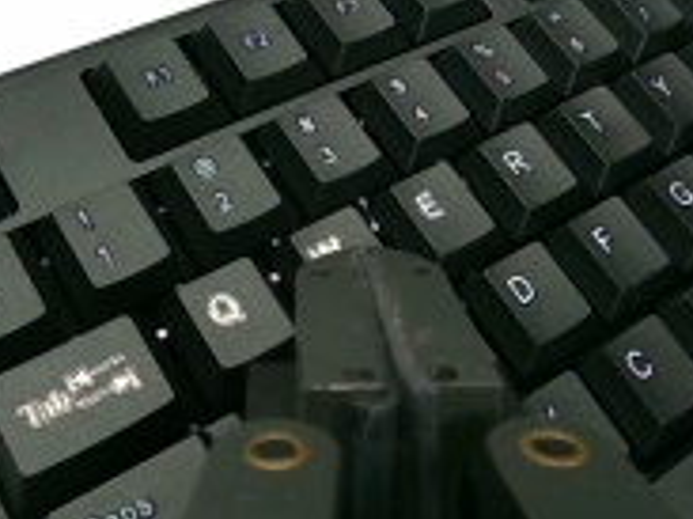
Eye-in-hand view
3D dist the spot at x=407, y=494 to the spot at x=638, y=441 = 0.062 m
camera-to-spot at x=149, y=320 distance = 0.116 m
dist the spot at x=149, y=320 to the spot at x=524, y=517 = 0.069 m
